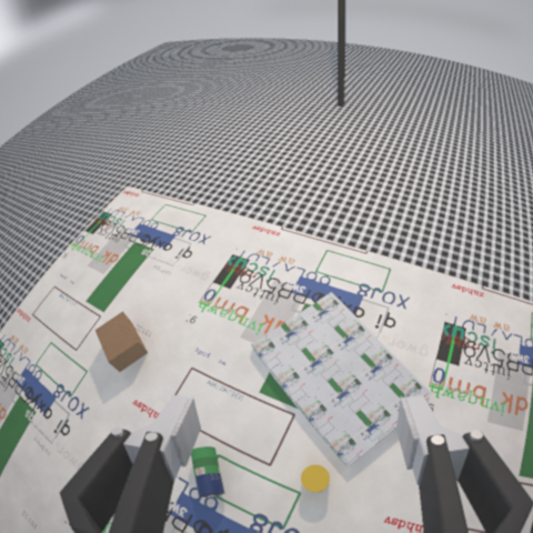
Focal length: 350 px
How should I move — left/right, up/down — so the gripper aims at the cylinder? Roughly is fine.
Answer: right: 1 centimeter; down: 24 centimeters
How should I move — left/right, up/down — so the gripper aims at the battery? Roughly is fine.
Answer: left: 12 centimeters; down: 23 centimeters
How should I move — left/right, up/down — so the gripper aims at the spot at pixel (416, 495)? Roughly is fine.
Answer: right: 13 centimeters; down: 27 centimeters
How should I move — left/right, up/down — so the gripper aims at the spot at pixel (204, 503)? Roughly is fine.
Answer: left: 13 centimeters; down: 28 centimeters
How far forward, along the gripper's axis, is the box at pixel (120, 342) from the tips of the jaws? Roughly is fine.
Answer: 29 centimeters
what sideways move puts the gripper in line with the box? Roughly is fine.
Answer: left: 28 centimeters
